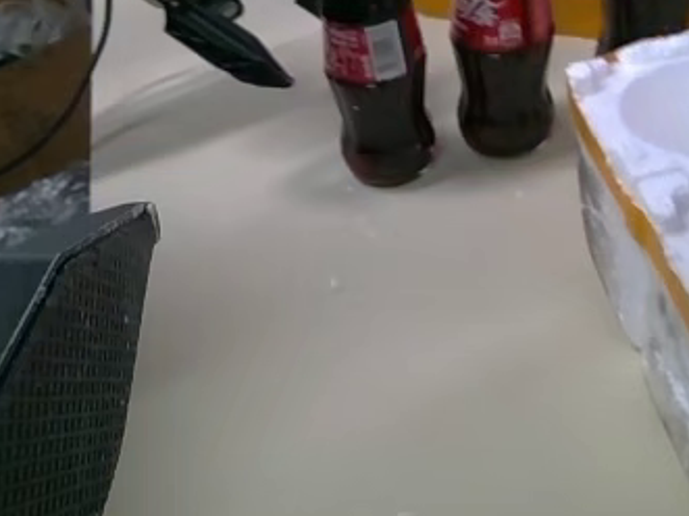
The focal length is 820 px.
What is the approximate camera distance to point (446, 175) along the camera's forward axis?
472 millimetres

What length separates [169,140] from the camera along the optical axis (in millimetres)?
533

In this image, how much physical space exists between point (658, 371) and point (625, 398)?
0.033 m

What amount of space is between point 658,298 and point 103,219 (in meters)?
0.260

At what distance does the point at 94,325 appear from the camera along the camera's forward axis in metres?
0.080

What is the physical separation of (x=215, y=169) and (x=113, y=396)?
430 mm

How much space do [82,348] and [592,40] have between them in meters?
0.515

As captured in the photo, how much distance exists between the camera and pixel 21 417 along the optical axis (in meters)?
0.065

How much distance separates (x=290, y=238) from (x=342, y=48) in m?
0.111

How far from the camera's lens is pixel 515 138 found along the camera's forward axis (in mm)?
460

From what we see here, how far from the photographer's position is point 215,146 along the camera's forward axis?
52.1 centimetres

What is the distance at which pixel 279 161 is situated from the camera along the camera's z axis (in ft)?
1.648

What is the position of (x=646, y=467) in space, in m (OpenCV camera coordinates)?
(0.117, 0.081, 0.331)

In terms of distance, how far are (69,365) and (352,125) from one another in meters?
0.378

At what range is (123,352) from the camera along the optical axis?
0.088 m

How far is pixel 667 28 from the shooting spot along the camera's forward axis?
449 mm

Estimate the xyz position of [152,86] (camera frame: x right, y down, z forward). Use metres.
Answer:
(-0.138, -0.124, 0.582)

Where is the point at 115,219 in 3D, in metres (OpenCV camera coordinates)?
(-0.024, -0.004, 0.085)
